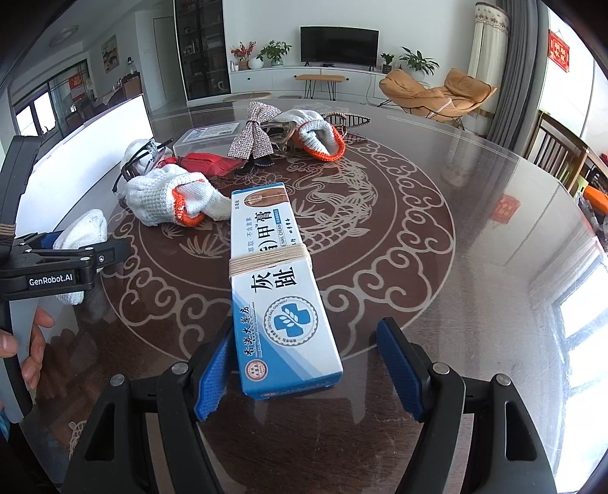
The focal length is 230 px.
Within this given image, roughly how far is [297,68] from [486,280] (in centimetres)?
290.2

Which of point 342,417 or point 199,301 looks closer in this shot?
point 342,417

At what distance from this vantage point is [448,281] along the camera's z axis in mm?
143

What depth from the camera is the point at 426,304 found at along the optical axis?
133 millimetres

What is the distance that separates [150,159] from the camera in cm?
15.3

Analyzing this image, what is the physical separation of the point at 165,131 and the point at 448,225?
0.520 meters

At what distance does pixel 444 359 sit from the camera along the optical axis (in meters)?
0.110

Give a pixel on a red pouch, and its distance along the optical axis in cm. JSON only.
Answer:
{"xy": [205, 161], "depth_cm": 19.2}

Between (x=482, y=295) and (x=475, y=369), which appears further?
(x=482, y=295)

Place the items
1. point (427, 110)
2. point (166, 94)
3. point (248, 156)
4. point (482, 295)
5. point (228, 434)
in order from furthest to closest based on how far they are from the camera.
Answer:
point (166, 94), point (427, 110), point (248, 156), point (482, 295), point (228, 434)

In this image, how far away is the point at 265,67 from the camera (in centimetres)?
216.7

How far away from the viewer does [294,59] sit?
2.069 m

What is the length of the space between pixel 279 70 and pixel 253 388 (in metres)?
3.044

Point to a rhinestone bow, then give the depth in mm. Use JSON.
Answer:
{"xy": [252, 136], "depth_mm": 198}

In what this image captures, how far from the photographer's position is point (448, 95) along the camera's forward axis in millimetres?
1247

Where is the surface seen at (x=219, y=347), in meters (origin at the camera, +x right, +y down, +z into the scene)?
(-0.036, 0.036, 0.088)

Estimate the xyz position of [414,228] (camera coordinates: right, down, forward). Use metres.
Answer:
(0.086, -0.026, 0.175)

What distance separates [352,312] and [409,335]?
0.037m

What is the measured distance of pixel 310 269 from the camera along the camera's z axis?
0.382ft
